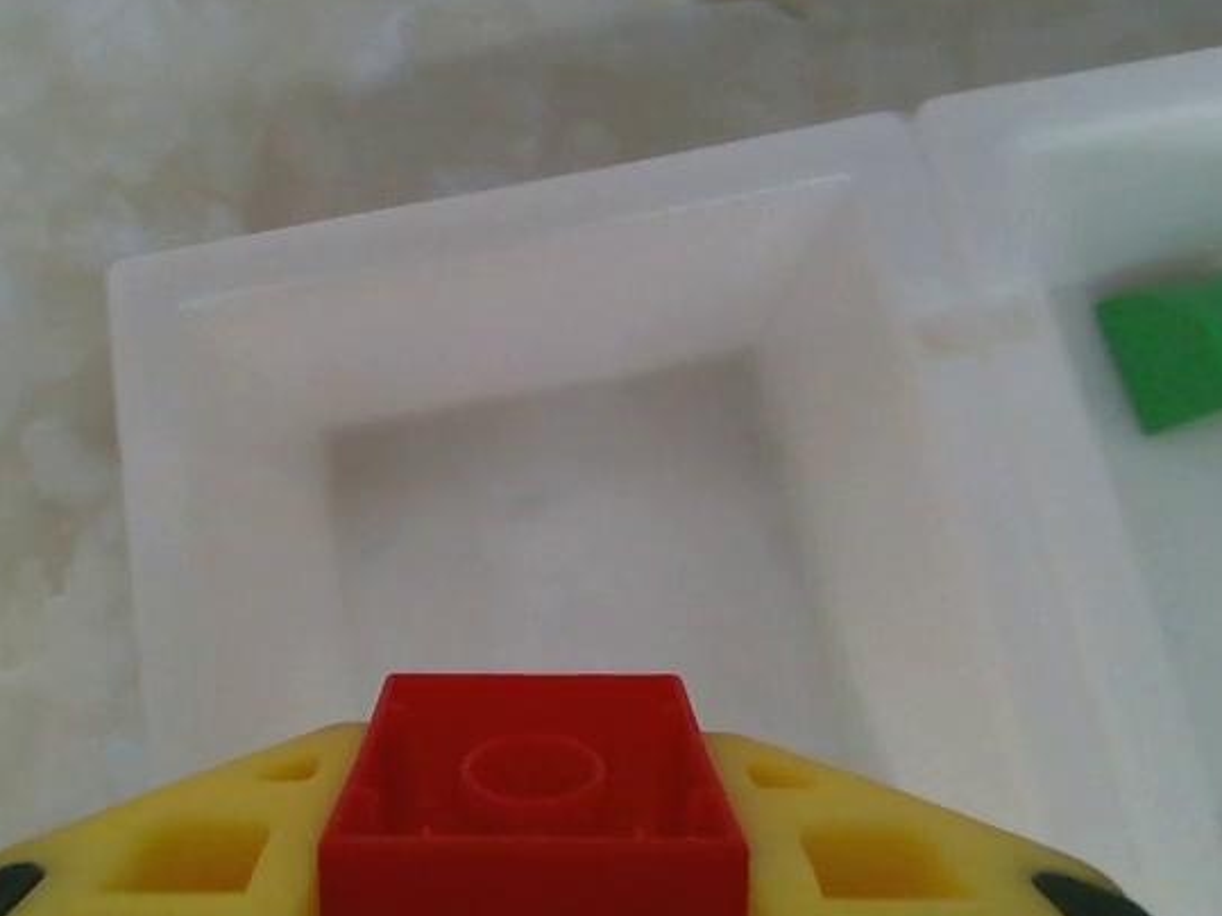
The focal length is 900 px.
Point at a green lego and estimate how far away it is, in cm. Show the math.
Position in the image: (1189, 341)
Endpoints: (1180, 284), (1209, 414)
Apparent size = √((1209 − 1180)² + (414 − 284)²) = 133 px
Actual size ≈ 2.7 cm
Distance from the camera = focal length × actual size ÷ apparent size = 900 × 2.7 ÷ 133 = 18.3 cm
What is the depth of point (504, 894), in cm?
6.5
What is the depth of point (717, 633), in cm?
19.0
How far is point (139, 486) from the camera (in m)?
0.13
